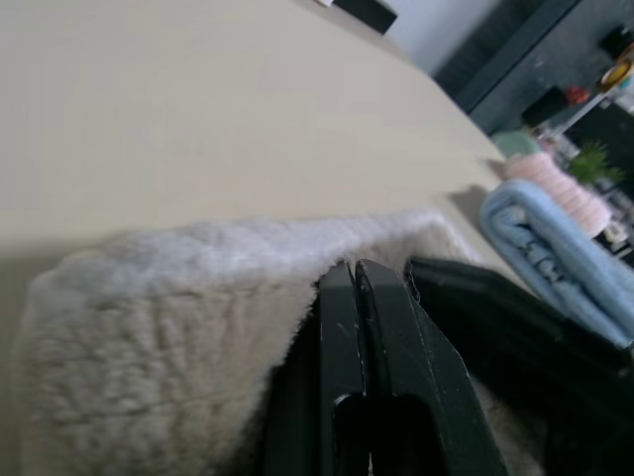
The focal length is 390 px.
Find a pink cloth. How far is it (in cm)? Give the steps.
Location: (538, 169)
Edge pixels: (516, 157), (607, 223)
Apparent size = √((607 − 516)² + (223 − 157)²) = 112 px
True size ≈ 13.7 cm
Depth = focal length × true size / apparent size = 390 × 13.7 / 112 = 47.7 cm
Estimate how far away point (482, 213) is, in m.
0.304
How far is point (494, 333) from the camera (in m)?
0.117
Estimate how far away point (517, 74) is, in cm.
94.8
